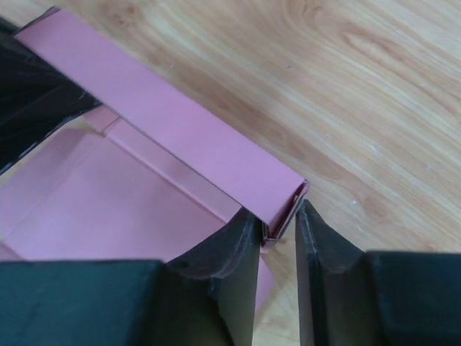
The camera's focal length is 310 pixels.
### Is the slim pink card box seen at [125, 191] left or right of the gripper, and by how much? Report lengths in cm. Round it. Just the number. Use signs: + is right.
-9

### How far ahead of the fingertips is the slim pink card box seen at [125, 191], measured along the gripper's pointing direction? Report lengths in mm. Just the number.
36

